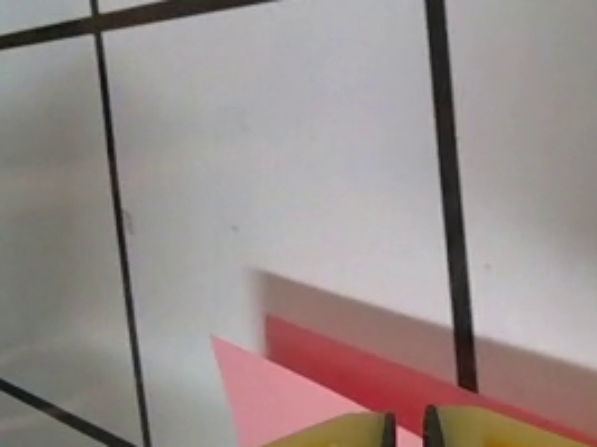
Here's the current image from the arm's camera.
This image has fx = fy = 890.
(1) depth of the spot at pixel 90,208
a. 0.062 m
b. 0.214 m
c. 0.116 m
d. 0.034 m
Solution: b.
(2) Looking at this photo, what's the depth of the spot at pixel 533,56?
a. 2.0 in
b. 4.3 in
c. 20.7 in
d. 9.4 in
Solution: b.
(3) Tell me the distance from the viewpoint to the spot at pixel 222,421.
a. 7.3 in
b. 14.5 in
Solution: a.
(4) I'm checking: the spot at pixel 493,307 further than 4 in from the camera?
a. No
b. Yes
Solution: b.
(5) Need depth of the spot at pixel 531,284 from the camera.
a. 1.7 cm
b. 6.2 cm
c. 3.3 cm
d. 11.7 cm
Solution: d.
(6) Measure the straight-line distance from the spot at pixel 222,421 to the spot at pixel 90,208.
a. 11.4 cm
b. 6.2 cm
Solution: b.
